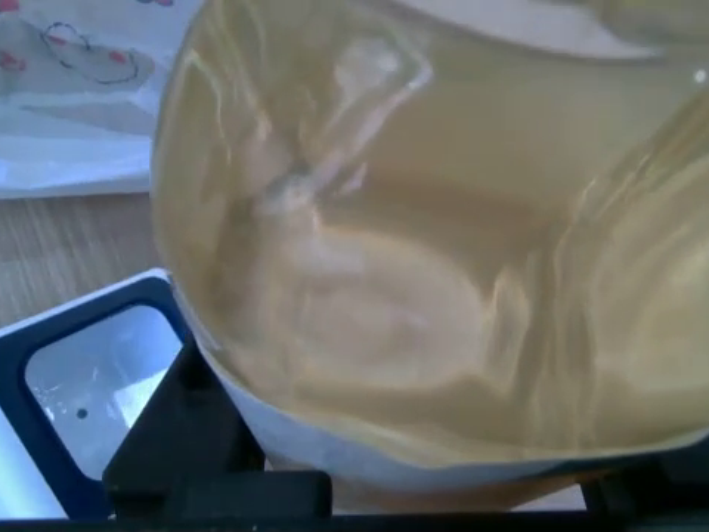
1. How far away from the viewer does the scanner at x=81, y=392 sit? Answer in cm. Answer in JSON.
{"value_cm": 21.1}
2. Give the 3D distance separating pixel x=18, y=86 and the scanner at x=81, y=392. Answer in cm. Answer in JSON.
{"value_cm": 22.6}
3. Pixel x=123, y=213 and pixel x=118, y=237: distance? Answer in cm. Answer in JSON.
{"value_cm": 2.0}
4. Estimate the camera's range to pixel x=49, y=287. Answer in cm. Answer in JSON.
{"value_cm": 27.9}
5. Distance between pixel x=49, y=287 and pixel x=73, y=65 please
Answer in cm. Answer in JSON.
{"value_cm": 17.9}
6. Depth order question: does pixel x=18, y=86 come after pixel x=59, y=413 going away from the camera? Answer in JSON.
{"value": true}
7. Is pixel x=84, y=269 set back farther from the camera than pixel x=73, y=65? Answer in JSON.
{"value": false}
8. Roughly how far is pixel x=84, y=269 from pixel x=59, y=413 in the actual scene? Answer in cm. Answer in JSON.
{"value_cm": 12.2}
